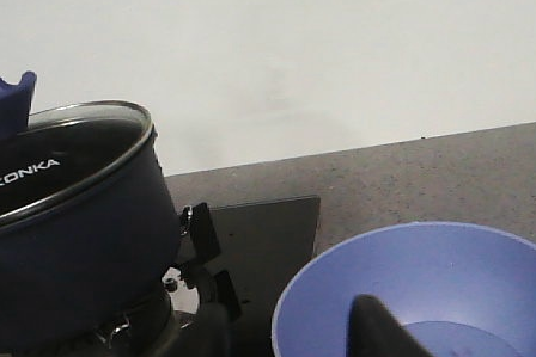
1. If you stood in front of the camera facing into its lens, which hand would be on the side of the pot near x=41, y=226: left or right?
right
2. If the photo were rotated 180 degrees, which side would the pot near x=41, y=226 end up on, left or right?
right
